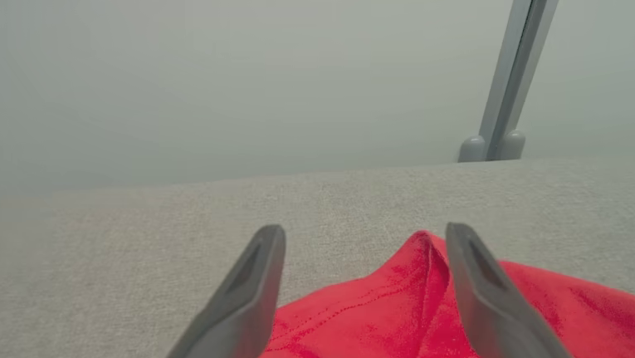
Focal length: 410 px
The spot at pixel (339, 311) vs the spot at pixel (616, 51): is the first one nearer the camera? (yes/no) yes
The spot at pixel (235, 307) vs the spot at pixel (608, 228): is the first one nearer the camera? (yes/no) yes
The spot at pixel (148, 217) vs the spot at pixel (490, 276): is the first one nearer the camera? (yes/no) no
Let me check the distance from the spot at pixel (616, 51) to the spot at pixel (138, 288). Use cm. 69.8 centimetres
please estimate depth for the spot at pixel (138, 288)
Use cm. 22.1 centimetres
